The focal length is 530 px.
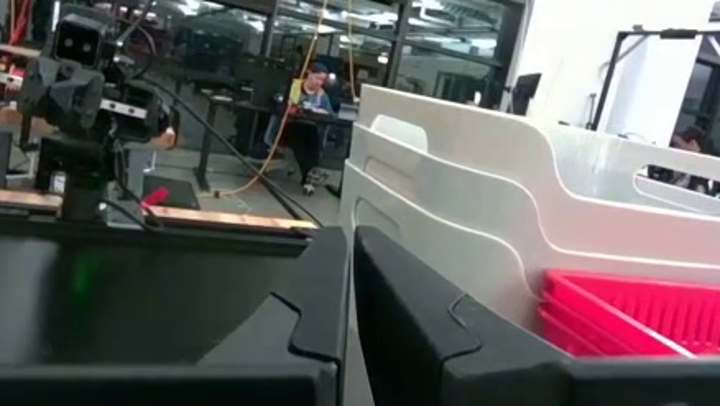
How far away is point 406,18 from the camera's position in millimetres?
4529

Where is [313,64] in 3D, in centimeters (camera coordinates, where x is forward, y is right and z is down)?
(436.2, -39.3, -114.2)

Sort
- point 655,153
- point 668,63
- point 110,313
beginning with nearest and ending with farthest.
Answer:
point 655,153
point 110,313
point 668,63

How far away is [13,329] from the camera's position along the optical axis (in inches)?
18.02

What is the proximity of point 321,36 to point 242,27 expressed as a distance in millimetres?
670

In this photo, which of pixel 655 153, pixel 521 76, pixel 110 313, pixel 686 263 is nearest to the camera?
pixel 686 263

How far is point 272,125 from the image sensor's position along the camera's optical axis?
4.285m

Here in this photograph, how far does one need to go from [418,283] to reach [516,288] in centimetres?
14.1

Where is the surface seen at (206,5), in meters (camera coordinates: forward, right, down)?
(3.890, -1.166, -1.494)

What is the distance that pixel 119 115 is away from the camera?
558 millimetres

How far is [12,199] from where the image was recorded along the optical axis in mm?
705

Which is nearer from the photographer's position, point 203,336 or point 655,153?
point 655,153

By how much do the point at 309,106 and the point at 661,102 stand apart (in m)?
2.623

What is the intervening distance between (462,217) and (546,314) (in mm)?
47

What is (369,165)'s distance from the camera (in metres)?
0.268

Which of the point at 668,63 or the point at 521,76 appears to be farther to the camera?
the point at 521,76

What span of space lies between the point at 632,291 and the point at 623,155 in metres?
0.159

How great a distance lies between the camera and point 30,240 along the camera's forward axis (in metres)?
0.639

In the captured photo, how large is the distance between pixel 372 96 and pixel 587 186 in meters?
0.175

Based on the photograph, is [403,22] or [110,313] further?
[403,22]

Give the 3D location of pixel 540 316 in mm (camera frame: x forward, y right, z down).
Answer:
(212, 67, 42)

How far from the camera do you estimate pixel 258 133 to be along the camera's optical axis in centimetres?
428.1

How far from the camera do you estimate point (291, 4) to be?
417.2cm
